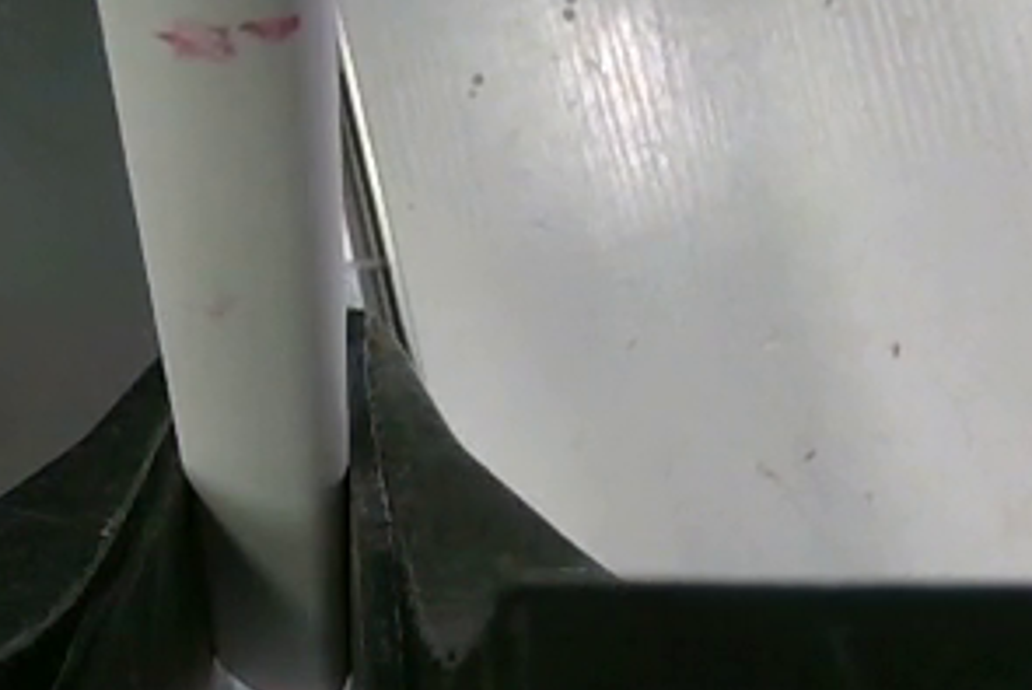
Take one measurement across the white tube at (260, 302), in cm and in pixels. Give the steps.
Real span ≈ 1.3 cm
Edge pixels: (159, 321), (342, 288)
Span in the image = √((342 - 159)² + (321 - 288)²) = 186 px
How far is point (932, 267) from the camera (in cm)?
41.3
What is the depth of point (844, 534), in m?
0.42
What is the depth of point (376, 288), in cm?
50.2
